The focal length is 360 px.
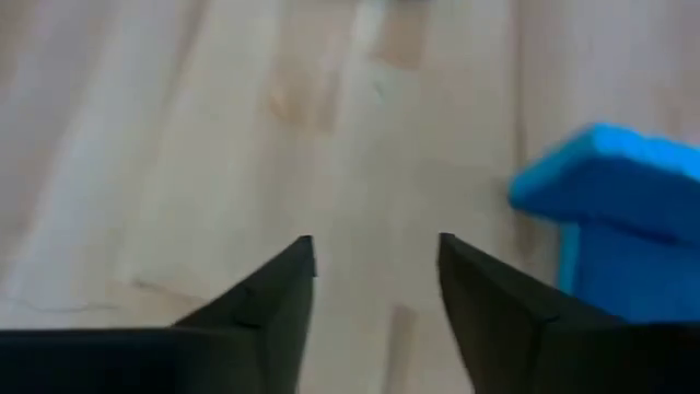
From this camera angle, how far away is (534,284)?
0.073m

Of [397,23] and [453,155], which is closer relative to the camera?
[453,155]

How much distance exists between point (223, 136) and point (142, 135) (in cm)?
4.2

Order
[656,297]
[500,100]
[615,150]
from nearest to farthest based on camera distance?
1. [615,150]
2. [656,297]
3. [500,100]

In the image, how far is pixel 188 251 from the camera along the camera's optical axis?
0.558 feet

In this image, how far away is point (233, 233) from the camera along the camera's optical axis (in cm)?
17.3

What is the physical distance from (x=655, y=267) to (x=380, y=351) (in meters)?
0.134

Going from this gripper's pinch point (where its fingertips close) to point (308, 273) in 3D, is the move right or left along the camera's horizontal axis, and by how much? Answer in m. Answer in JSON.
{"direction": "left", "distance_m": 0.021}

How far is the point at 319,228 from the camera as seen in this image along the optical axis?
0.176 m

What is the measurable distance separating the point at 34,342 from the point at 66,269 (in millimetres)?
166

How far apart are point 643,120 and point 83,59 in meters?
0.318

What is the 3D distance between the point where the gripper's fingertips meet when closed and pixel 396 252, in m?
0.066

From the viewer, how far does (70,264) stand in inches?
6.53

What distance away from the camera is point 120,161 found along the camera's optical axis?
0.181 m

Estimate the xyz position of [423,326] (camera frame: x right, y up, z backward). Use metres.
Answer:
(0.035, -0.061, -0.164)

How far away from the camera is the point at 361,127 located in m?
0.192

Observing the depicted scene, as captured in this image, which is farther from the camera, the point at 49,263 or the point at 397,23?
the point at 397,23

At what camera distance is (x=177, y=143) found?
7.29 inches

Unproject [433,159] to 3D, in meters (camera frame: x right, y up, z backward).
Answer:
(0.045, 0.019, -0.188)

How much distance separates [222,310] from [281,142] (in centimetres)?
13.5

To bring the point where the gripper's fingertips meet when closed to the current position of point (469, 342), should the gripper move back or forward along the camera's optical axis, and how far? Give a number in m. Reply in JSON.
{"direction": "back", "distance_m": 0.025}

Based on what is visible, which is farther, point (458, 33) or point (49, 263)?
point (458, 33)

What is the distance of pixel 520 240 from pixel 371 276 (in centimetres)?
7.7

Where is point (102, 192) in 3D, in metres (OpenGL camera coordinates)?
(-0.123, 0.001, -0.176)

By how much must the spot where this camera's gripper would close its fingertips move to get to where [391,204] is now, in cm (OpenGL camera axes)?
(1.1, 1.4, -7.1)

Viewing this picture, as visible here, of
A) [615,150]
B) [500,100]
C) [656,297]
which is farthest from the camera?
[500,100]

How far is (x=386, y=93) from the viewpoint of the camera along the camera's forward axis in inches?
7.82
